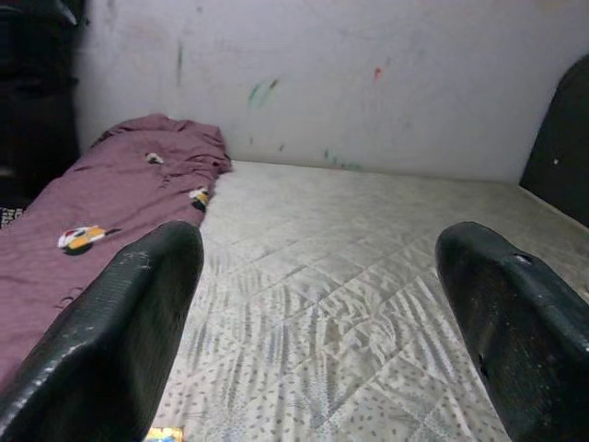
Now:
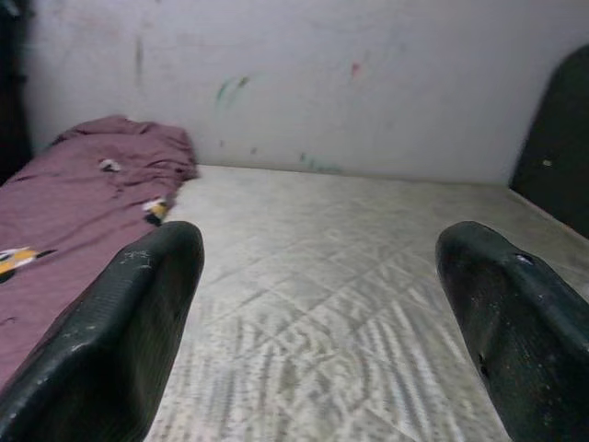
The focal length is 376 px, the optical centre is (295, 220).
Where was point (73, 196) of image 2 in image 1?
[127, 184]
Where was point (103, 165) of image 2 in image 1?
[149, 158]
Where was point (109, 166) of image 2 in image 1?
[154, 159]
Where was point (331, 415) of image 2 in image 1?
[371, 361]
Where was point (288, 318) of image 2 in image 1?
[327, 288]
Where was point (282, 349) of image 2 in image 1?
[325, 312]
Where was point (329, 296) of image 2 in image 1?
[360, 271]
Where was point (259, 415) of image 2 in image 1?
[311, 359]
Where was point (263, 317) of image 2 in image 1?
[306, 287]
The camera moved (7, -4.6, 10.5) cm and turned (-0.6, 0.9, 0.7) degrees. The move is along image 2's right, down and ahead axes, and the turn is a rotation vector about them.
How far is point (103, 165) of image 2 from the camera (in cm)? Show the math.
Same point in image 1: (149, 158)
Lens distortion: small
With the camera's turn undone = (149, 158) rotated by (0.6, -0.9, -0.7) degrees = (141, 155)
Shift in x = 141 - 103 = 38 px
Pixels from centre = 141 - 295 = -154 px
Depth = (focal length · move right - pixels from centre · move ahead) / shift = (376 · 7 - (-154) · 10.5) / 38 = (2632 - (-1617)) / 38 = 4249 / 38 = 111.8 cm
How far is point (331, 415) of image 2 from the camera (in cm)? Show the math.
Same point in image 1: (371, 361)
Lens distortion: small
With the camera's turn undone = (371, 361) rotated by (0.6, -0.9, -0.7) degrees = (366, 355)
Shift in y = 355 - 415 = -60 px
Pixels from centre = 355 - 220 = 135 px
Depth = (focal length · move down - pixels from centre · move ahead) / shift = (376 · (-4.6) - 135 · 10.5) / (-60) = (-1729.6 - 1417.5) / (-60) = -3147.1 / (-60) = 52.5 cm
